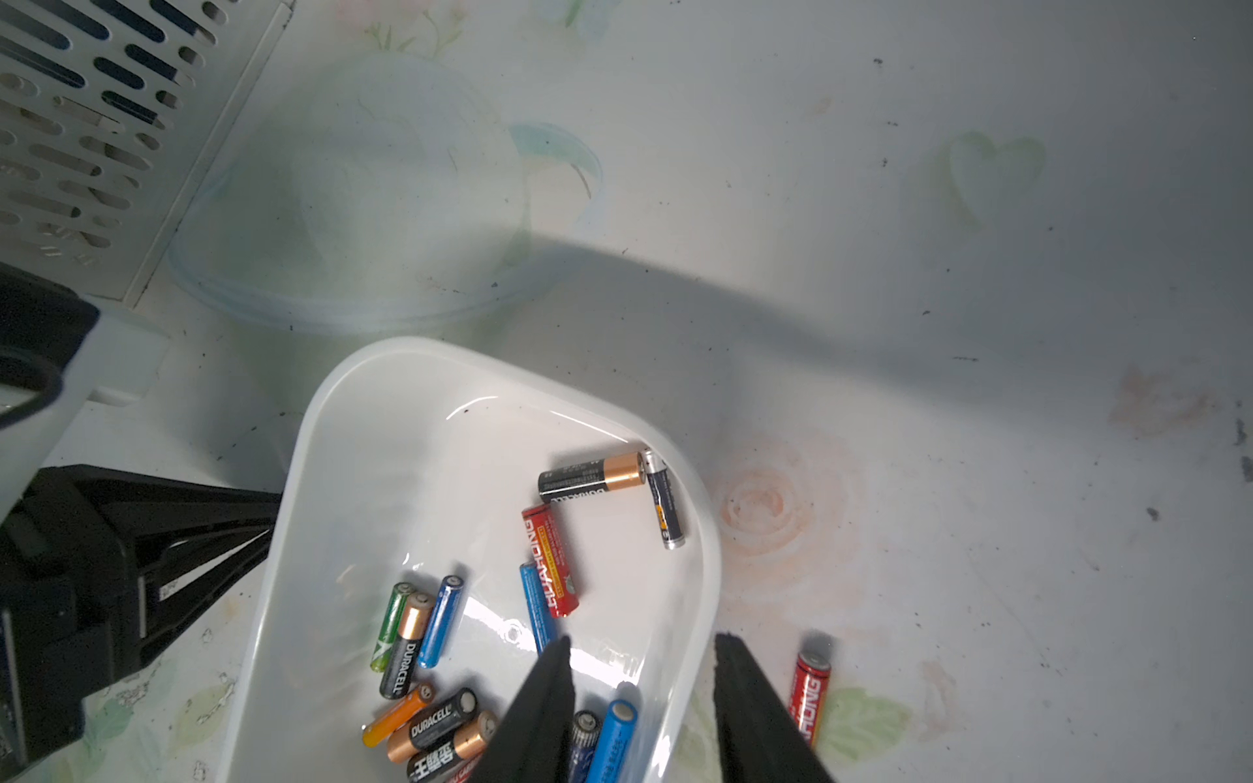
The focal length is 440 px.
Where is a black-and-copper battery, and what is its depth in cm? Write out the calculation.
Position in the image: (611, 474)
Edges: (538, 487), (643, 467)
Size in pixels = √((643 - 538)² + (487 - 467)²) = 107 px
Physical size ≈ 5.0 cm
Distance from the camera = focal length × physical size / size in pixels = 440 × 5.0 / 107 = 20.6 cm
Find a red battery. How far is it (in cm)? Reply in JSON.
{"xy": [545, 545], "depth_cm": 20.6}
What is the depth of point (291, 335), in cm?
25.6
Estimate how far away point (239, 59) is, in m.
0.229
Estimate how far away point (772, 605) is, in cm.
19.6
